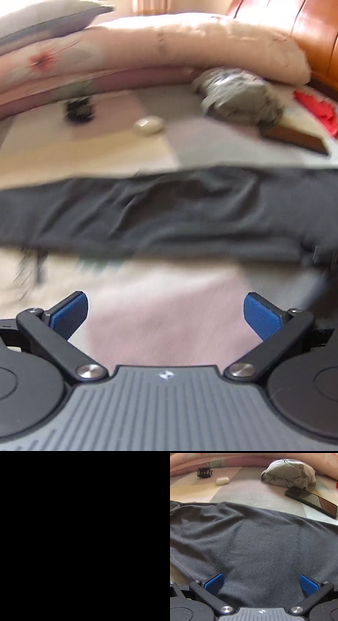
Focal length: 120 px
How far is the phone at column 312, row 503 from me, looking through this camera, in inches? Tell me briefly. 11.2 in from the camera.
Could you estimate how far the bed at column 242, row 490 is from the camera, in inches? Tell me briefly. 13.1 in, roughly.
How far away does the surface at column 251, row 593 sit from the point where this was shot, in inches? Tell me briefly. 4.8 in or so.
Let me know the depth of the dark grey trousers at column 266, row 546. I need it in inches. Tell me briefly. 7.0 in or so.
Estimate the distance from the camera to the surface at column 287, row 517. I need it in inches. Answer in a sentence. The camera is 9.0 in from the surface at column 287, row 517.
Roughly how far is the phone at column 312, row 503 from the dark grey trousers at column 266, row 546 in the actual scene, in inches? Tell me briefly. Best guess: 8.1 in.
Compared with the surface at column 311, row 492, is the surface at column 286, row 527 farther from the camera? No.
